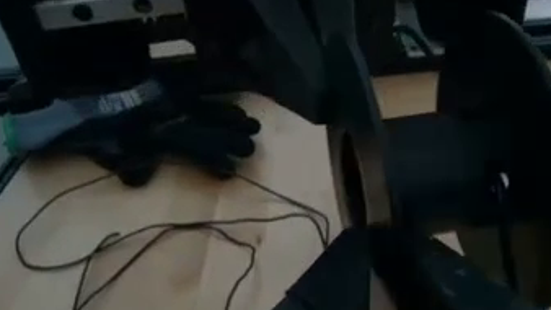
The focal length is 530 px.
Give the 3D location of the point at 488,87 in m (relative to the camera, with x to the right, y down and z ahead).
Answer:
(0.054, -0.017, 0.130)

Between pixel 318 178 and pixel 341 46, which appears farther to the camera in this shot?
pixel 318 178

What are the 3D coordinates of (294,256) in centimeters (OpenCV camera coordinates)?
(1.5, 7.3, 37.8)

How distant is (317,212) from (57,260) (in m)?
0.198

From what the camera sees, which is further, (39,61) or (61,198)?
(61,198)

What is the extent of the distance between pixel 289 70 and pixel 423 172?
43 mm

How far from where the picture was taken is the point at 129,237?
424mm

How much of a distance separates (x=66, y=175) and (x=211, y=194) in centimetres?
15.1

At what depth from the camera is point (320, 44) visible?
5.35 inches

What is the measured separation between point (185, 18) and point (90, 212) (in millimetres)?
307

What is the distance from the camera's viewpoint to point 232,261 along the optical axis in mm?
385

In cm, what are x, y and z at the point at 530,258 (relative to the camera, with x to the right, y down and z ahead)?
(5.8, 2.4, 11.5)

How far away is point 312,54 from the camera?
5.24 inches

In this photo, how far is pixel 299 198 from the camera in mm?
431

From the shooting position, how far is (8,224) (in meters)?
0.464

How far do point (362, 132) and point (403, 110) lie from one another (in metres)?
0.424

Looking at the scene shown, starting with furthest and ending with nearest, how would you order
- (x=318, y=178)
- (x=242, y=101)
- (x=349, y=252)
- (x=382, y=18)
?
(x=242, y=101) → (x=318, y=178) → (x=382, y=18) → (x=349, y=252)

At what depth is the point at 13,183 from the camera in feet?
1.696

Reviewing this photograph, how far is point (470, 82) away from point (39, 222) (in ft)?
1.346

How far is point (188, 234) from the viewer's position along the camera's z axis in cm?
41.7

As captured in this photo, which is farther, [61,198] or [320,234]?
[61,198]

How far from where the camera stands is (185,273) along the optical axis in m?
0.383

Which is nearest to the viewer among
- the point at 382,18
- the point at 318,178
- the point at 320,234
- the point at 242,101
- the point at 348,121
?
the point at 348,121
